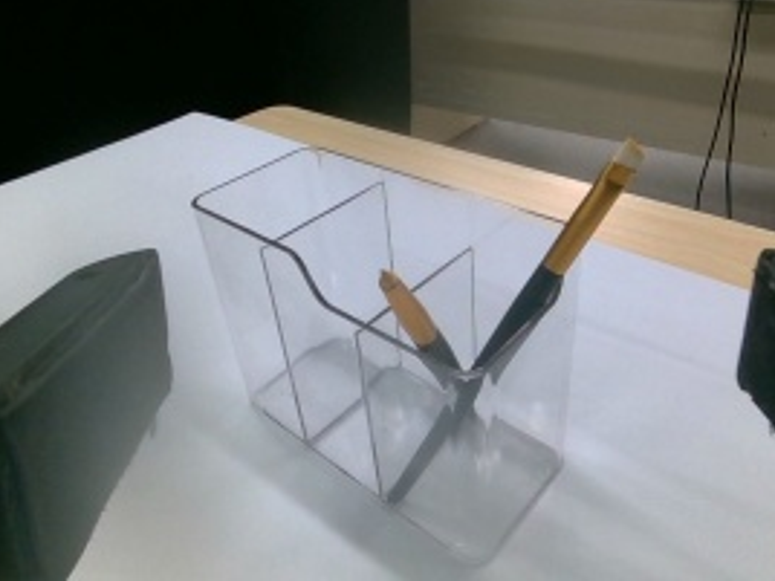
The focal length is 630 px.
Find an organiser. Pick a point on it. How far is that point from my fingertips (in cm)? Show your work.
Where the fingertips would meet: at (447, 269), depth: about 11.2 cm
Organiser: at (443, 432), depth: about 17.7 cm
Forward = object depth - fingertip depth = 17.7 - 11.2 = 6.5 cm
Right of the fingertips: about 0.4 cm
Down from the fingertips: about 5.0 cm
Straight-line distance = sqrt(forward^2 + right^2 + down^2) = sqrt(6.5^2 + 0.4^2 + 5.0^2) = 8.2 cm
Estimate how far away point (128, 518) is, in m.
0.230
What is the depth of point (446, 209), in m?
0.223
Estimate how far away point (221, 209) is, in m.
0.234
